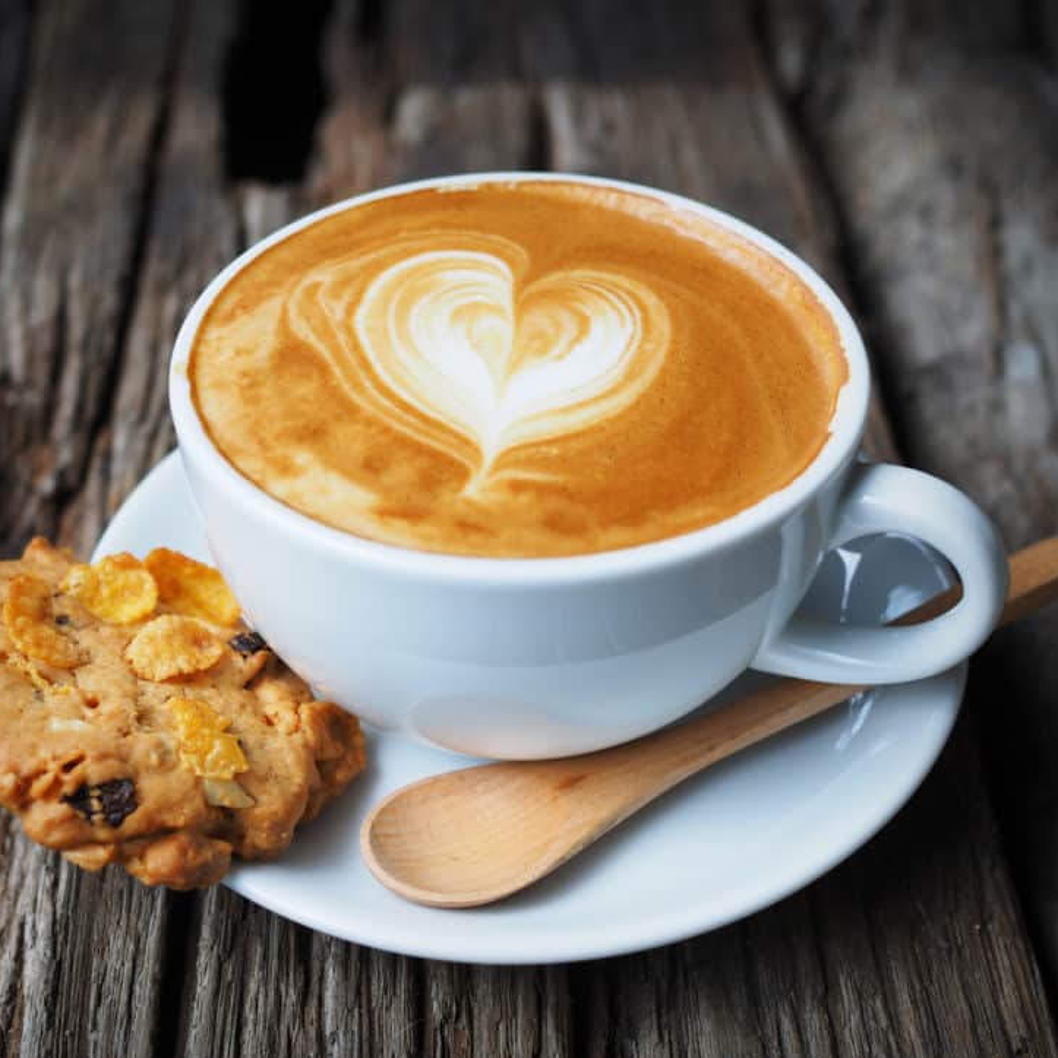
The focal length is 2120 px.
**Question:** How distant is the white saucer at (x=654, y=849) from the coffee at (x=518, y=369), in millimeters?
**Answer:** Roughly 82 mm.

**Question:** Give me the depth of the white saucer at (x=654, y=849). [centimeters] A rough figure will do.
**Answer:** Roughly 34 cm.

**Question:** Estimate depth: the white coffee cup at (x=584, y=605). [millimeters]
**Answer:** Roughly 308 mm.

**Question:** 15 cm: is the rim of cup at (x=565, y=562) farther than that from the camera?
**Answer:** Yes.

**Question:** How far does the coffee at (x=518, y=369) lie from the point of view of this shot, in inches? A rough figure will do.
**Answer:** Roughly 14 in.

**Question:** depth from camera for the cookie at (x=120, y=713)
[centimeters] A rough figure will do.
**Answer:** Roughly 32 cm.

